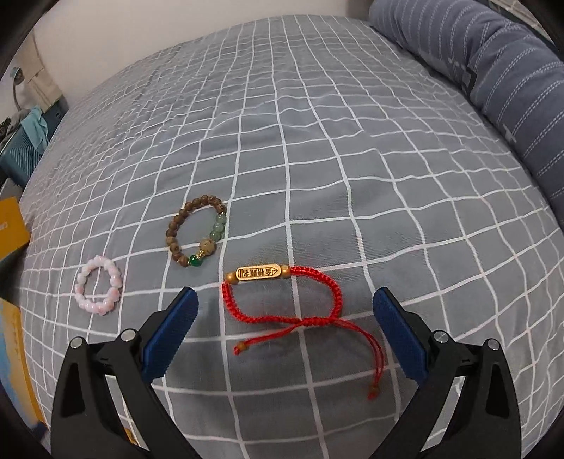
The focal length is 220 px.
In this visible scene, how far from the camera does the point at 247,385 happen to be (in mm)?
106

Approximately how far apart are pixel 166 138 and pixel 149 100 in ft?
0.846

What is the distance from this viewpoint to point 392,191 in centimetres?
17.0

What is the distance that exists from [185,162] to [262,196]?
4.68 inches

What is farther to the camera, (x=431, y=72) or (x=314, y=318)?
(x=431, y=72)

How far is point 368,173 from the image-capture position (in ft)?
0.601

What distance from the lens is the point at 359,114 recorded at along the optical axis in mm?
243

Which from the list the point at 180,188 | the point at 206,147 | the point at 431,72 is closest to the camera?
the point at 180,188

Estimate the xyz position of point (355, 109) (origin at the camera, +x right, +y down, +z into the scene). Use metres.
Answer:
(0.090, -0.163, 0.251)

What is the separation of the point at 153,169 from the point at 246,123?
13.3 cm

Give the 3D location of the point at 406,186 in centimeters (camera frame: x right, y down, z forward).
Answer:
(10.6, -3.9, 17.2)

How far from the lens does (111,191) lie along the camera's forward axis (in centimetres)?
21.9

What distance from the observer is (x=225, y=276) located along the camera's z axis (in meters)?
0.141

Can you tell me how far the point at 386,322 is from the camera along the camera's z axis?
0.308 ft

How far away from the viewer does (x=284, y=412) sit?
0.313 feet

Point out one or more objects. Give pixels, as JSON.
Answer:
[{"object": "striped blue pillow", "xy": [493, 81]}, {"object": "red cord bracelet", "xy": [282, 300]}]

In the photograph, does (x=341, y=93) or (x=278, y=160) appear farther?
(x=341, y=93)
